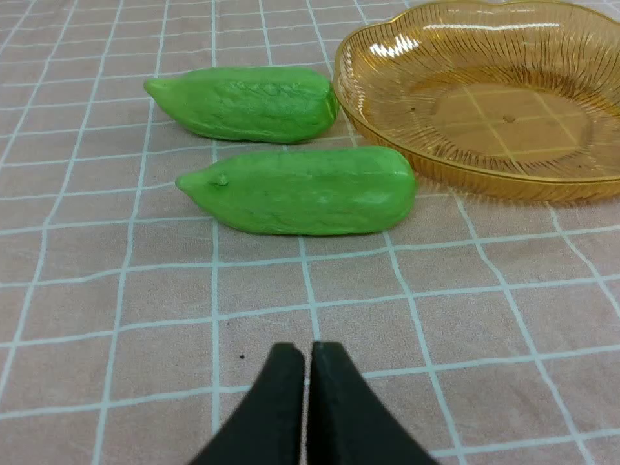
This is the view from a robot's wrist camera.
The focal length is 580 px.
Input: Which of the two, point (x=51, y=323) or point (x=344, y=424), is further from the camera? Tell me briefly.
Output: Point (x=51, y=323) is farther.
Input: Which of the two, point (x=165, y=287) or point (x=48, y=124), is further from the camera? Tell me briefly.
Output: Point (x=48, y=124) is farther.
Input: Which of the two, point (x=529, y=20) or point (x=209, y=405), is further from the camera? Tell me briefly.
Output: Point (x=529, y=20) is farther.
Input: What depth would a depth sensor at the camera report for point (x=399, y=265)? Answer in cm. Tell me briefly.
Output: I'd say 30.8 centimeters.
Input: How far is point (x=344, y=424) to point (x=399, y=265)? Answer in cm. Tell me briefly.
Output: I'd say 22.8 centimeters.
Input: What's the spatial distance between point (x=165, y=287) and point (x=209, y=405)? Answer in cm. Tell me briefly.
Output: Roughly 7.5 centimeters in a straight line.
Input: What is the true 3D distance from point (x=529, y=20) to point (x=51, y=323)? Answer in cm. Tell me briefly.
Output: Roughly 39.9 centimeters.
